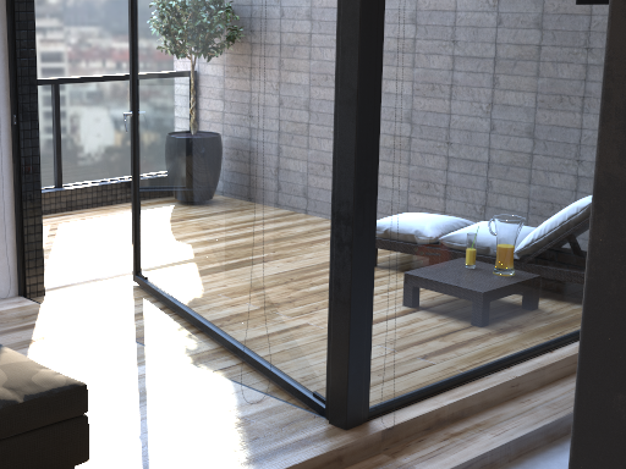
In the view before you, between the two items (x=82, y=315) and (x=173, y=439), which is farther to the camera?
(x=82, y=315)

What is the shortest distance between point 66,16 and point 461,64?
40.3m

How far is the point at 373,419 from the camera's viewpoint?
4.52 metres

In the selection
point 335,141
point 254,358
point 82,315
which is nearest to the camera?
point 335,141

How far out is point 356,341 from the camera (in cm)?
434

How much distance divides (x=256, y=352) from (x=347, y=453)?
1.01 m

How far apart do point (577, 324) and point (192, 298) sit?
6.61 feet

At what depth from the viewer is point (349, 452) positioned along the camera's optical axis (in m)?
4.28

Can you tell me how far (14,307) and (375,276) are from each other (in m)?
2.45

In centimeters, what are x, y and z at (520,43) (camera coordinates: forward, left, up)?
(486, -91, 84)

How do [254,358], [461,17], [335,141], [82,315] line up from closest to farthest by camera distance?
1. [335,141]
2. [461,17]
3. [254,358]
4. [82,315]

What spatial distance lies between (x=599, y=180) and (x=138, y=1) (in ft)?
17.6

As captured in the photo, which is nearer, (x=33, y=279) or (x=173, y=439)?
(x=173, y=439)

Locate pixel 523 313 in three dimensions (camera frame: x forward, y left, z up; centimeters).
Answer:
(527, -101, -38)

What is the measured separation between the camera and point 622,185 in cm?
105

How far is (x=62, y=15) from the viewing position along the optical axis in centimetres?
4260

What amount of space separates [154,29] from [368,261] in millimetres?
2331

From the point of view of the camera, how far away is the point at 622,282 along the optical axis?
106cm

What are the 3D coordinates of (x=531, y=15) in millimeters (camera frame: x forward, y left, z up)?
(4879, -962, 969)

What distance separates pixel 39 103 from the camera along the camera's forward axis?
8442mm

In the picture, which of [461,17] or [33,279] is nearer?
[461,17]

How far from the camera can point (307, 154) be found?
14.9ft

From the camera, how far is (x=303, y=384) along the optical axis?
4736 mm
